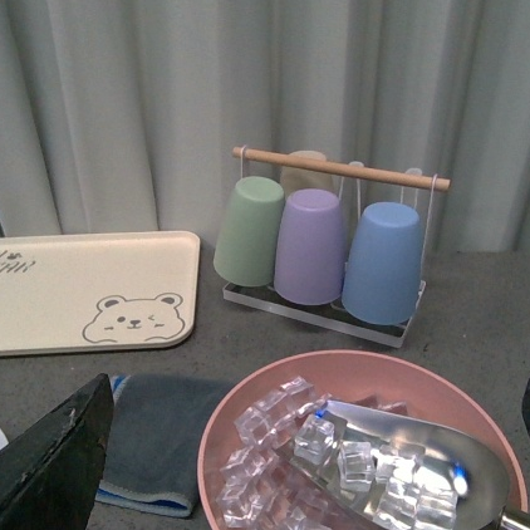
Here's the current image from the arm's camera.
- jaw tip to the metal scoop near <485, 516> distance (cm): 24
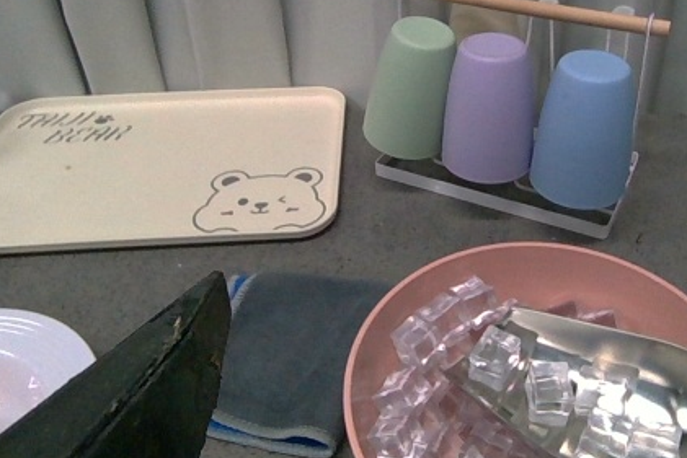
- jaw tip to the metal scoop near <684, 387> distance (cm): 26
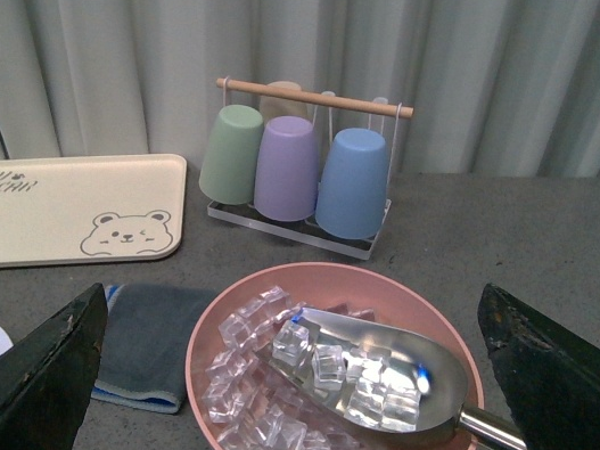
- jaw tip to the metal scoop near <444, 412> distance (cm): 24
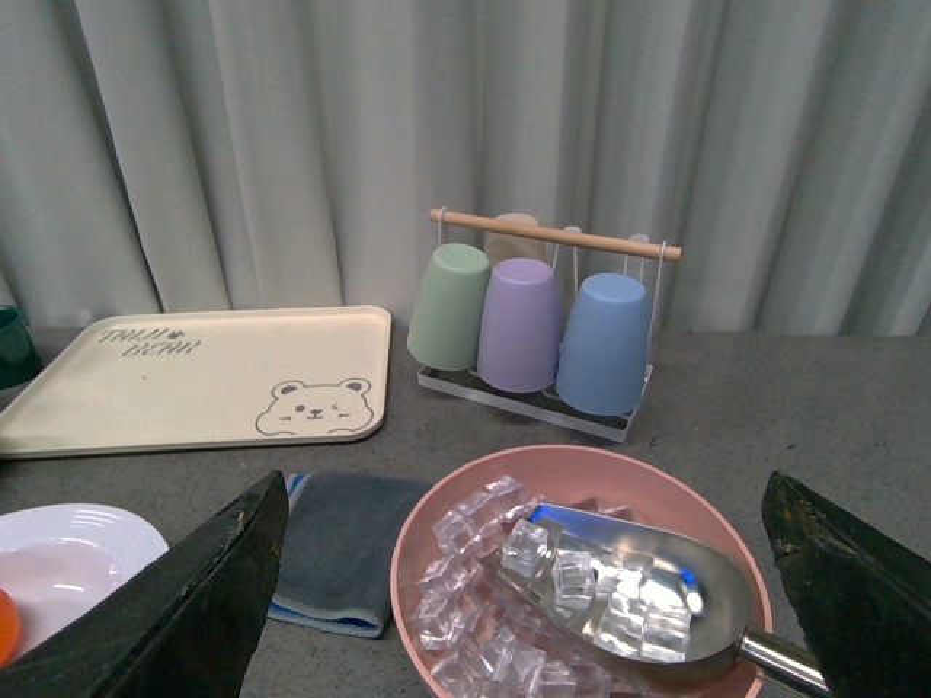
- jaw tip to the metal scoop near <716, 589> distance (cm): 25
